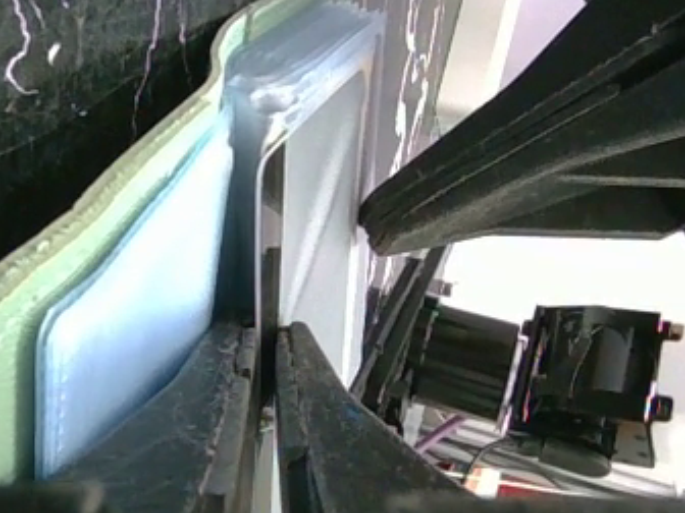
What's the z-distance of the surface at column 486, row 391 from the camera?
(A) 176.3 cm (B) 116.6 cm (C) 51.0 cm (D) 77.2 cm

C

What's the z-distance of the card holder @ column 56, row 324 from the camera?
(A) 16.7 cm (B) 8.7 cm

B

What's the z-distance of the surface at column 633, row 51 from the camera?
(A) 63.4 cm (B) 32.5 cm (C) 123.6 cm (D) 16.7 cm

D

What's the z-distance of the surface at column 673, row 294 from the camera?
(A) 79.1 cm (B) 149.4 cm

A

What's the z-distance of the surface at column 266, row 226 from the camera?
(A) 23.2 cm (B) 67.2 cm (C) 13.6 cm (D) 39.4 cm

C

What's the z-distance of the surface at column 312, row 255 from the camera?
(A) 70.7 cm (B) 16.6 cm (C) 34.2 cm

B

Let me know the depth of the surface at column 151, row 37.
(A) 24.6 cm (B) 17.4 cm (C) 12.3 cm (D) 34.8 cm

C

